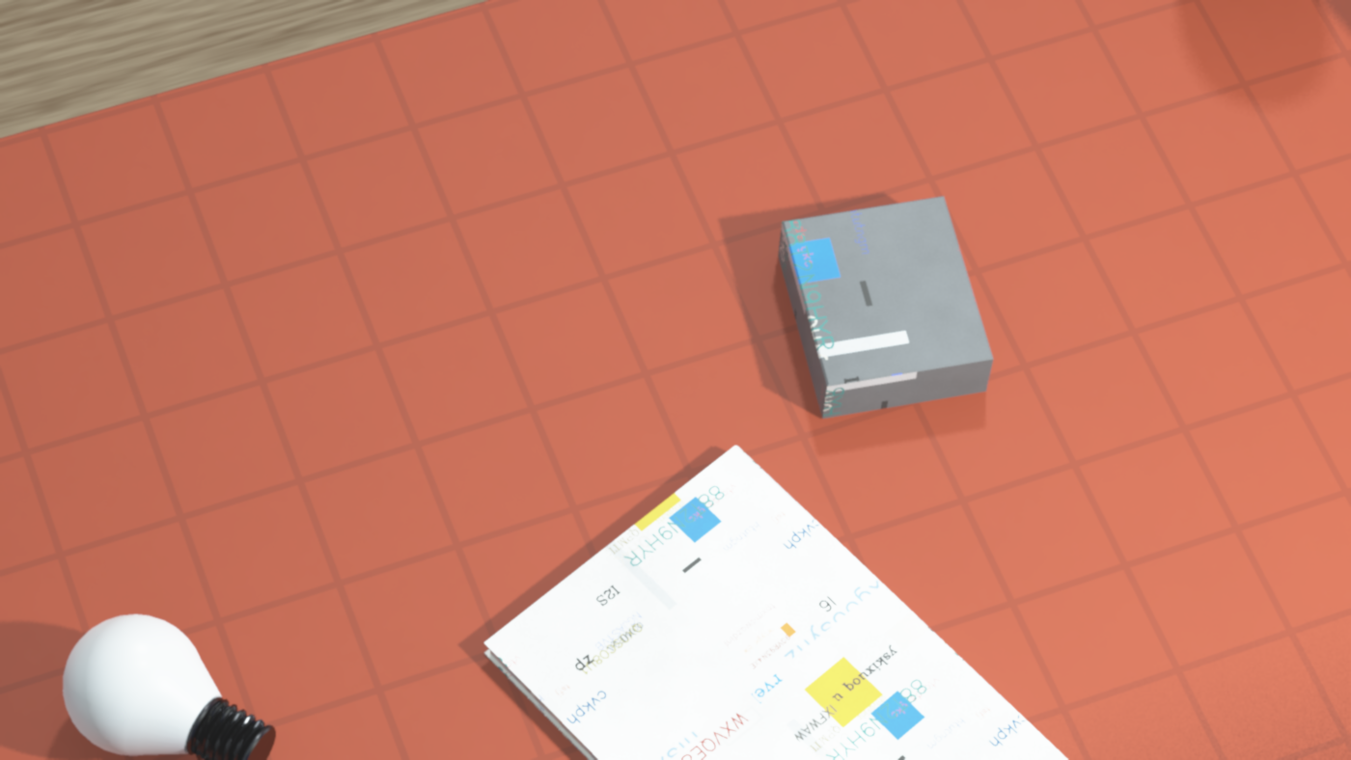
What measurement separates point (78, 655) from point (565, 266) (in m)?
0.29

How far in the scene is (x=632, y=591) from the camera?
1465mm

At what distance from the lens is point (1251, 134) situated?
1.61 m

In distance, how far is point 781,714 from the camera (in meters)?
1.44

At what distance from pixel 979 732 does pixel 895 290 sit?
0.654 ft

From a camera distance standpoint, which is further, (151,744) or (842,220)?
(842,220)

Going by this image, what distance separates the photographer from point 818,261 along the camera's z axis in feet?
5.02

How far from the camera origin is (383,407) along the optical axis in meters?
1.52

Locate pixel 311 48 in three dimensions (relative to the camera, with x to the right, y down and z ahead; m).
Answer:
(-0.280, -0.254, 2.778)

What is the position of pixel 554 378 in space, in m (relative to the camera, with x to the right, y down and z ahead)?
(-0.051, -0.001, 1.527)

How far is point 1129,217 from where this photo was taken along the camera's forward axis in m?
1.58

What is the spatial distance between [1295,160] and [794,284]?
240 mm

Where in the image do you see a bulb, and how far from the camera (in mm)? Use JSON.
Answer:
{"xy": [154, 695], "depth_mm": 1391}

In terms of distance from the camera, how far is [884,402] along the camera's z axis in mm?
1521

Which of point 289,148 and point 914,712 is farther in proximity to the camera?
point 289,148

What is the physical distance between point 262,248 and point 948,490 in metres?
0.31

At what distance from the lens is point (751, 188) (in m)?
1.58
